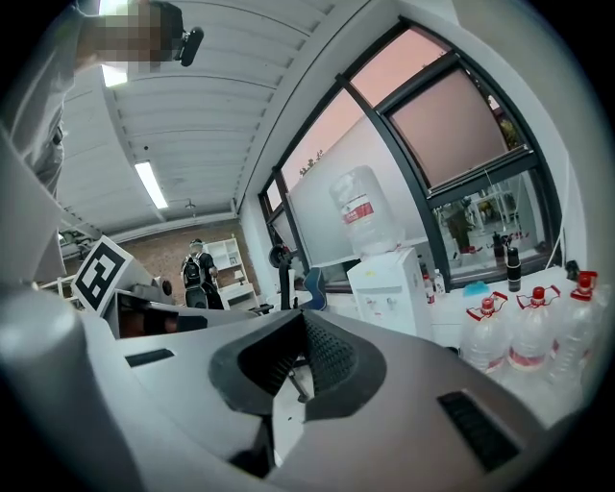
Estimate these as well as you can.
viewer distance to the surface at <232, 265> (meters) = 3.3
nearer item, the surface at <258, 206> vs the surface at <288, 130> = surface at <288, 130>
camera range to the surface at <192, 134> (meters) = 1.3
distance camera to the surface at <187, 192> (meters) = 2.4
deeper object, the surface at <258, 302> vs the surface at <383, 246> = surface at <258, 302>
the surface at <383, 246> to the surface at <288, 130> straight line (meters) = 2.0
